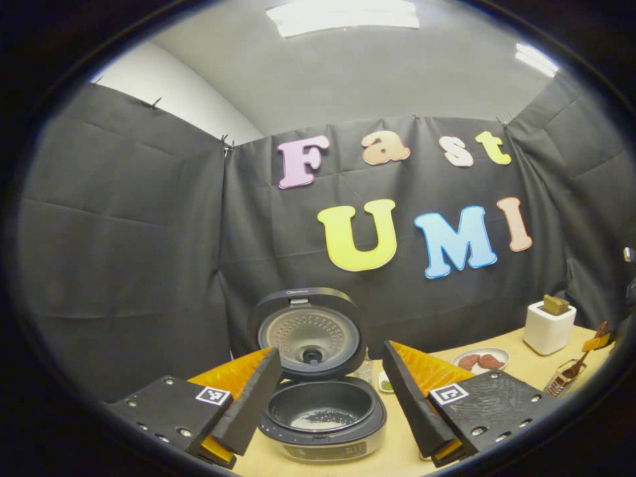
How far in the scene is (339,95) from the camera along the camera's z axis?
84.00 inches

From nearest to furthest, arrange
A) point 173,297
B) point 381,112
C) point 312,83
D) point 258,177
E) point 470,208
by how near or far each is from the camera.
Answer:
point 173,297
point 470,208
point 258,177
point 312,83
point 381,112

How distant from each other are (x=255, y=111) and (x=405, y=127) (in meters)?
2.417

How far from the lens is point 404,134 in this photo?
3.364ft

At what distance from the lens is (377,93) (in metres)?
2.004

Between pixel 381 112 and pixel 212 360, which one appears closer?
pixel 212 360

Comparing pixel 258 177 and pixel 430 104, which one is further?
pixel 430 104

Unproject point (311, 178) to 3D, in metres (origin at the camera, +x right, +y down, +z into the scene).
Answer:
(-0.036, -0.353, 1.055)

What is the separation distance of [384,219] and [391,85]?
2.310 meters

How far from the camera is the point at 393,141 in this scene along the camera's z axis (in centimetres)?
101.8

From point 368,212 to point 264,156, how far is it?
761 millimetres

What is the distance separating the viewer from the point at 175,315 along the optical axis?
68.1 cm

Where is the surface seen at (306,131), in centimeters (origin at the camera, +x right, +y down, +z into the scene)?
(-8.5, -77.3, 118.8)

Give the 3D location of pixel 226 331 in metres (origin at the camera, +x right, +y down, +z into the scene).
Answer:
(-0.471, 0.527, 0.899)

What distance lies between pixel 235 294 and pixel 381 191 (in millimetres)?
915

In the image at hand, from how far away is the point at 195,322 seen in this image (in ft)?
2.489

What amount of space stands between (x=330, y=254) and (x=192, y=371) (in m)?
0.878

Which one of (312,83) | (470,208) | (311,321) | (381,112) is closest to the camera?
(311,321)

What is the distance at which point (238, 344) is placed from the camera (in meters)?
0.887

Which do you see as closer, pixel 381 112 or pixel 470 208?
pixel 470 208

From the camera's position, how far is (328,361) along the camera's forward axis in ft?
1.232

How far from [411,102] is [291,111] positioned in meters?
1.685

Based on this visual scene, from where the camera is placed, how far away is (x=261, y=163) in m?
1.166
